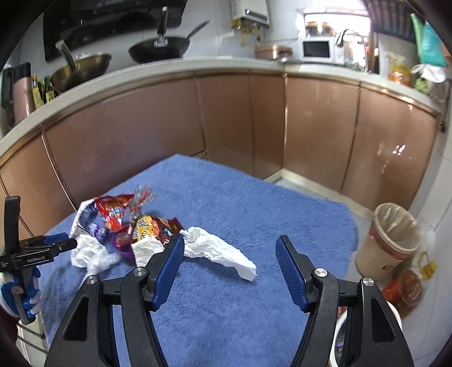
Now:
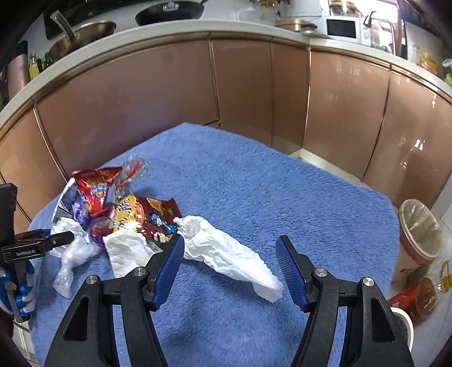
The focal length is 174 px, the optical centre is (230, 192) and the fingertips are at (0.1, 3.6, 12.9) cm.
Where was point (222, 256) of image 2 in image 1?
[215, 249]
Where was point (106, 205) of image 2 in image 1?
[124, 223]
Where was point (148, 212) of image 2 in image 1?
[161, 227]
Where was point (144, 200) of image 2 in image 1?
[157, 219]
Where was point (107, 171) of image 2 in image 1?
[122, 197]
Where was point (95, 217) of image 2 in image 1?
[116, 233]
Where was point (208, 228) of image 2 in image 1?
[205, 233]
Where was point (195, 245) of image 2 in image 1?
[197, 245]
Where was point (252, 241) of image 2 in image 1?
[235, 244]
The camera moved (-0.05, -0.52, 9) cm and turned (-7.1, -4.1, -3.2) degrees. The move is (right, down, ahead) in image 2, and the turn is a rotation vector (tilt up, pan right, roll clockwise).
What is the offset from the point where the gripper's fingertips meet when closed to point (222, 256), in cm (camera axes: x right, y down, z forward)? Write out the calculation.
Match in image 1: (215, 249)
Lens distortion: small
Without the rotation = (215, 249) rotated by (7.1, 4.1, 3.2) degrees = (225, 225)
Disparity in y = 225 - 256 = -31 px
Pixels from centre = 225 - 192 = 33 px
Depth = (focal length · move down - pixels from centre · move ahead) / disparity = (174 · (-0.52) - 33 · 9) / (-31) = (-90.48 - 297) / (-31) = -387.48 / (-31) = 12.5 cm
Right of the camera ≈ -0.6 cm
Down from the camera ≈ 4.9 cm
From the fingertips = (right, down, depth) - fingertips = (-0.6, 4.9, 12.5) - (0.1, 3.6, 12.9) = (-0.7, 1.3, -0.4) cm
Between the fingers? maybe
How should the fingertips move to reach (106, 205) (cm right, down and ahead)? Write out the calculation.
Match in image 1: (124, 223)
Lens distortion: too large to triangulate
Depth by eye ≈ 20.1 cm
Right of the camera ≈ -17.5 cm
Down from the camera ≈ 1.9 cm
From the fingertips = (right, down, depth) - fingertips = (-17.5, 1.9, 20.1) - (0.1, 3.6, 12.9) = (-17.6, -1.7, 7.2) cm
Between the fingers? no
